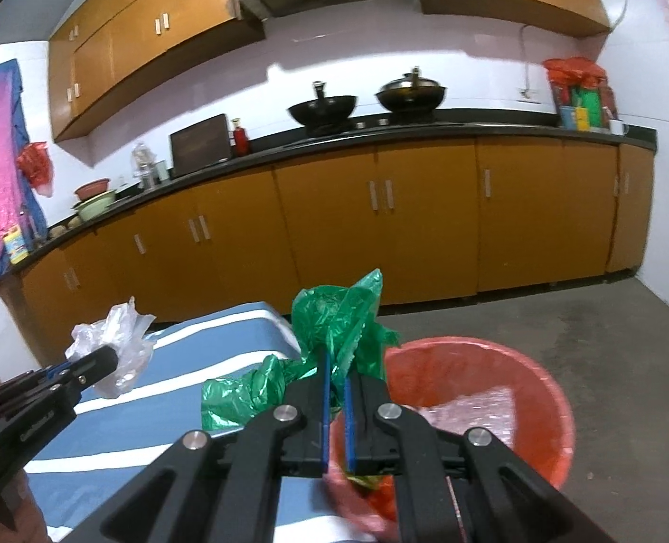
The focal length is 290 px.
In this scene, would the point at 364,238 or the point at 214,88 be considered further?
the point at 214,88

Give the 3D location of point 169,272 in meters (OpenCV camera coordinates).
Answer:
(-0.804, -0.001, 1.265)

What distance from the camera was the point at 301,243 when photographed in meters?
1.14

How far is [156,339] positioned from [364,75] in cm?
149.6

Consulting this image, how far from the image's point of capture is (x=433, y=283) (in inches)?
45.86

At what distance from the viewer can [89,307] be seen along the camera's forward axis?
113.9 cm

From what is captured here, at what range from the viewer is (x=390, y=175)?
990mm

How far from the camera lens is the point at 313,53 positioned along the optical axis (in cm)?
124.9

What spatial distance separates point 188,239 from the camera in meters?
1.18

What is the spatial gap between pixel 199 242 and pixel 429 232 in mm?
957

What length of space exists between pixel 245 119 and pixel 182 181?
2.061 ft

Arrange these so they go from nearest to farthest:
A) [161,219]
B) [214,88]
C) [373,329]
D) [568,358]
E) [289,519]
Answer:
1. [373,329]
2. [289,519]
3. [568,358]
4. [161,219]
5. [214,88]

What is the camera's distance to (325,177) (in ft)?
3.33

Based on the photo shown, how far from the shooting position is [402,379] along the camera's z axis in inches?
14.74

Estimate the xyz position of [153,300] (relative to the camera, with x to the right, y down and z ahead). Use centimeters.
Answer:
(-98.4, 14.6, 135.9)

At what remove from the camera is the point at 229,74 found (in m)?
1.32

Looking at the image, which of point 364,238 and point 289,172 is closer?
point 289,172

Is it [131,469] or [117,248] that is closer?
[131,469]

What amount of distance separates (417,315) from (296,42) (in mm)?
1553

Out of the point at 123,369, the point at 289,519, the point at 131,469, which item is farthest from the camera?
the point at 131,469

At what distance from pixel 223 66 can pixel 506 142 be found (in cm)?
152.5

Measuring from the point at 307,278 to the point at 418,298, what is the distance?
1.559ft

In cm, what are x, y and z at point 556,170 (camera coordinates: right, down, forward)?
(88.8, -41.7, 86.9)
